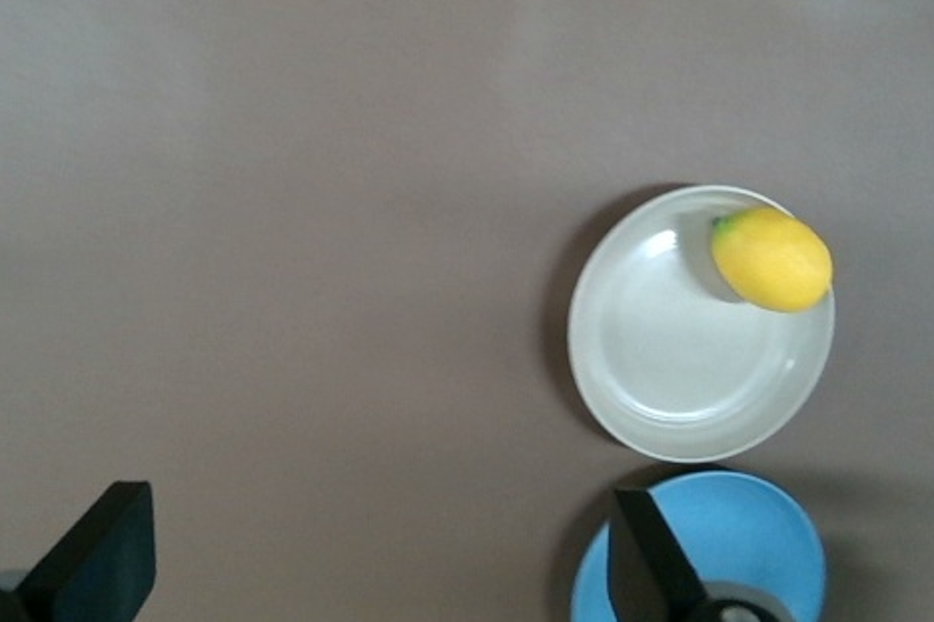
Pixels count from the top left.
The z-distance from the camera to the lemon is 0.50 m.
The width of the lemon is 0.07 m.
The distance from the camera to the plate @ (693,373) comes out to 0.56 m.
